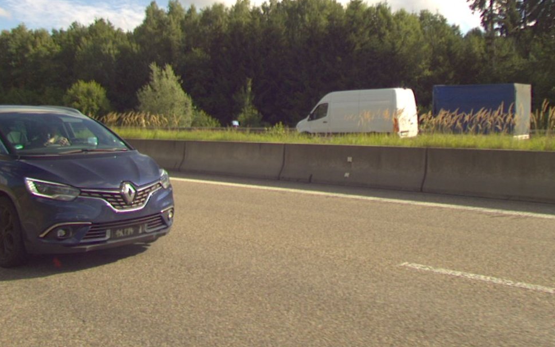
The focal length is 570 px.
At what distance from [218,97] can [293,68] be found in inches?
460

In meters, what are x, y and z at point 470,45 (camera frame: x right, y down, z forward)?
(22.49, -14.47, 65.80)

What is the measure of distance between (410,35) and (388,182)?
6150cm

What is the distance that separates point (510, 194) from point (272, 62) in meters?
66.4

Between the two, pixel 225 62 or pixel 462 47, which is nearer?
pixel 462 47

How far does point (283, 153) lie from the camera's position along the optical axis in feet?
43.1

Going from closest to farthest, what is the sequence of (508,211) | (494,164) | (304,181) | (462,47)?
(508,211) → (494,164) → (304,181) → (462,47)

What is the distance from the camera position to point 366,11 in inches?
2765

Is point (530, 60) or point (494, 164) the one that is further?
point (530, 60)

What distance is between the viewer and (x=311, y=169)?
12.6 meters

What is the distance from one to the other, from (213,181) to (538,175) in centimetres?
681

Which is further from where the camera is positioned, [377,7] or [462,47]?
[377,7]

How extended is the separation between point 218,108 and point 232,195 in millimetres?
64523

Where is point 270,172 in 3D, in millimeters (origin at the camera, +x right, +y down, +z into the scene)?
(-148, -39, 13238)

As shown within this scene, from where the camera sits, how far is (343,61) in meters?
66.6

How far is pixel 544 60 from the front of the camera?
210 feet

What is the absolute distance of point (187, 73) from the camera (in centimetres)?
7689

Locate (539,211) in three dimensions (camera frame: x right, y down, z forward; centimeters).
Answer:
(390, 53, 866)

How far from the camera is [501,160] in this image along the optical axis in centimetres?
997

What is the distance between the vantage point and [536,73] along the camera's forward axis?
64.7m

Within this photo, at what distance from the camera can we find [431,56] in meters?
65.1

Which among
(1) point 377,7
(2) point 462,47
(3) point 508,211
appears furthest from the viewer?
(1) point 377,7

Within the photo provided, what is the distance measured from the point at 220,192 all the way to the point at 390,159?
11.2ft
